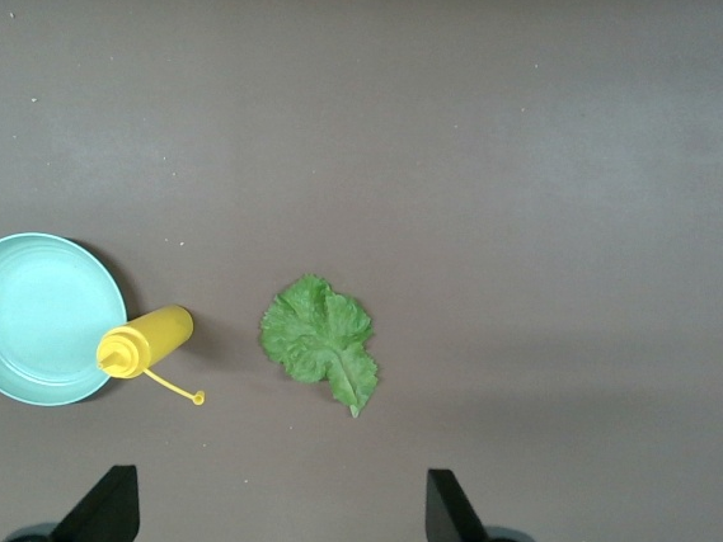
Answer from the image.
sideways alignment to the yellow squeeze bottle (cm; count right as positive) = -14.2
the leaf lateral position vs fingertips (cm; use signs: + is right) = +0.9
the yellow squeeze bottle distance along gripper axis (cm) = 25.6
